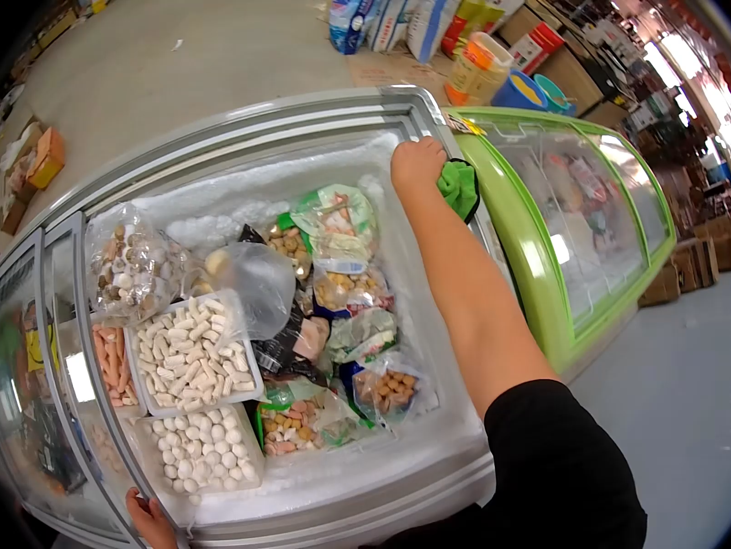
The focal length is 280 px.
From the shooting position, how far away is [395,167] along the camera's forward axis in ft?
1.344

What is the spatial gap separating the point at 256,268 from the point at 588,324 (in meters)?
0.700

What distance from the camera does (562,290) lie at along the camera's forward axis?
40.0 centimetres

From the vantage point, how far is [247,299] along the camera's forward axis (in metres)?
0.486

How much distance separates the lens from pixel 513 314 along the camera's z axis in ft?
0.805

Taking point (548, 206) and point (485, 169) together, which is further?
point (548, 206)

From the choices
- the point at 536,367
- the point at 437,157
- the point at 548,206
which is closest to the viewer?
the point at 536,367

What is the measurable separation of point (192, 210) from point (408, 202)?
1.357 feet

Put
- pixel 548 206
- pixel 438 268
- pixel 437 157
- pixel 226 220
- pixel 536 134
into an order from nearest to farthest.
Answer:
pixel 438 268, pixel 437 157, pixel 226 220, pixel 536 134, pixel 548 206

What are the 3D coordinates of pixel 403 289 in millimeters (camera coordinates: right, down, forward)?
(97, 38, 706)

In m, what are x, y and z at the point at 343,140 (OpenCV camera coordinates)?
(-0.043, -0.251, 0.485)

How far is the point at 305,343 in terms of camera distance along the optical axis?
0.580 meters

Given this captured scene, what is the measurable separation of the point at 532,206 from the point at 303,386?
0.605 meters

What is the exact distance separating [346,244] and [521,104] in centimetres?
170.2

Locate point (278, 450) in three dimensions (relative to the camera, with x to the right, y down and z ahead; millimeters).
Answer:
(-210, 413, 548)

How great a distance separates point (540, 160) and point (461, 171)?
19.50 inches

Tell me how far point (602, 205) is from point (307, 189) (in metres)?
1.054

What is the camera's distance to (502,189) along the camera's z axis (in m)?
0.451

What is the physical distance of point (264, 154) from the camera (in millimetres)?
448

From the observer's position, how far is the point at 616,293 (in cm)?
49.0

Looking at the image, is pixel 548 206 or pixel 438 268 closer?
pixel 438 268

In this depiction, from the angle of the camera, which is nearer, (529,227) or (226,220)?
(529,227)

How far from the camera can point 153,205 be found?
15.67 inches
